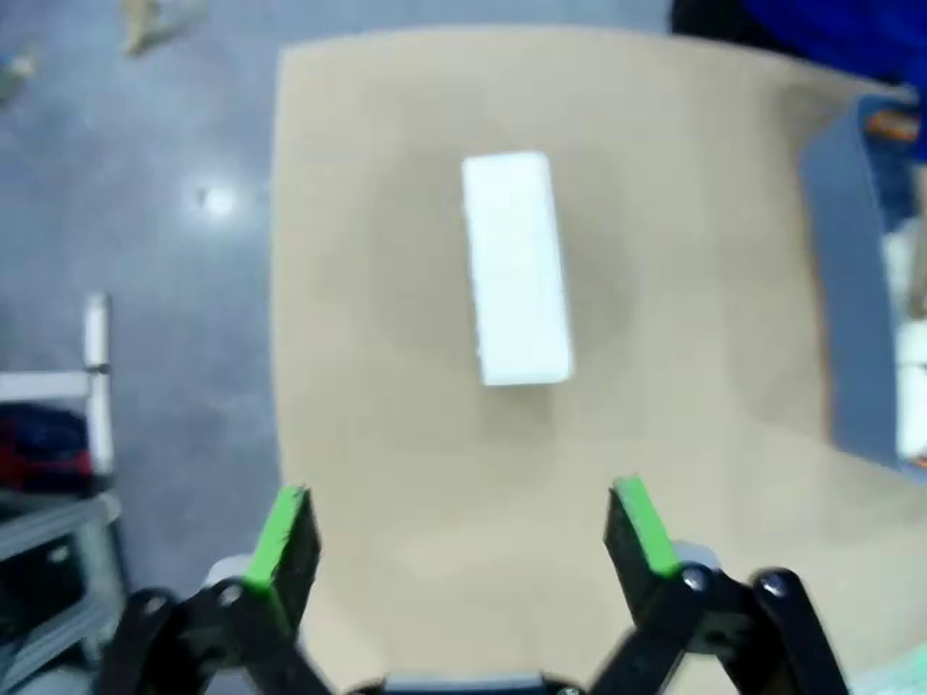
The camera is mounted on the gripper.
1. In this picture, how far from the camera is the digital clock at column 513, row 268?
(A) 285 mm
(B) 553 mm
(A)
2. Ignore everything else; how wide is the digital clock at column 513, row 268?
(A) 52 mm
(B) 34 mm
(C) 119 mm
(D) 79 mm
(A)
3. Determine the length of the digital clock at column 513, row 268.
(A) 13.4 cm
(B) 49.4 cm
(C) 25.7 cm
(A)
